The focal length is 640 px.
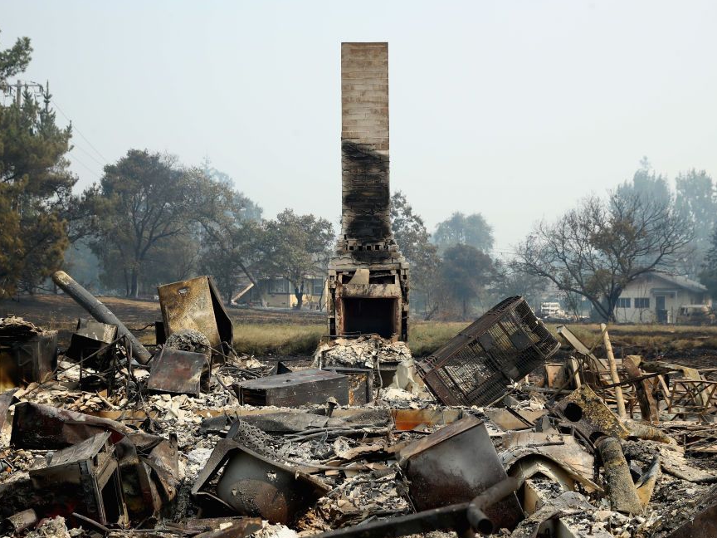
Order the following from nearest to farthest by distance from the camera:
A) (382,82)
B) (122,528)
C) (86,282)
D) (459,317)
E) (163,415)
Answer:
(122,528)
(163,415)
(382,82)
(459,317)
(86,282)

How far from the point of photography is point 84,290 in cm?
1514

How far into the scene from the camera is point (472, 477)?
13.9 ft

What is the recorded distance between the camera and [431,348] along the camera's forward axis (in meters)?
19.9

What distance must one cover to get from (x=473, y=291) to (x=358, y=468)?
45.0 m

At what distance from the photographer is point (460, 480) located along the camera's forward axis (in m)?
4.24

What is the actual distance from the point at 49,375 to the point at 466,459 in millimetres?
8314

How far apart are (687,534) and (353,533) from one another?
6.00ft

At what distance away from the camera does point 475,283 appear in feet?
164

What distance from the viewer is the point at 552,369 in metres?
12.4

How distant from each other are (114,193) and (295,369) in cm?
3230

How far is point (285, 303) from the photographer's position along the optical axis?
4783 centimetres

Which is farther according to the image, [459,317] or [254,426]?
[459,317]

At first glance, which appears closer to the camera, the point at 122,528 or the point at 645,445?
the point at 122,528

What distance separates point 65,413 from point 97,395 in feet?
13.4

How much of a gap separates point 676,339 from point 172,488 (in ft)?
67.0

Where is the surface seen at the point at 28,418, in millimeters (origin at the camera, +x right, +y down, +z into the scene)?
(-2901, 1310, 5683)

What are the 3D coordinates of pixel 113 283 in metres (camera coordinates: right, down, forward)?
(-16.61, 0.98, 43.64)

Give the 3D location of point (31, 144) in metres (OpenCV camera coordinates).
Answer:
(-15.27, -5.81, 30.17)

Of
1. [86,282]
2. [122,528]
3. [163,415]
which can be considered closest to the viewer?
[122,528]

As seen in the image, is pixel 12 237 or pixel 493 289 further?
pixel 493 289

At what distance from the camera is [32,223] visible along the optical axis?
29.4m

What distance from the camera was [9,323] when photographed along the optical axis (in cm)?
1021
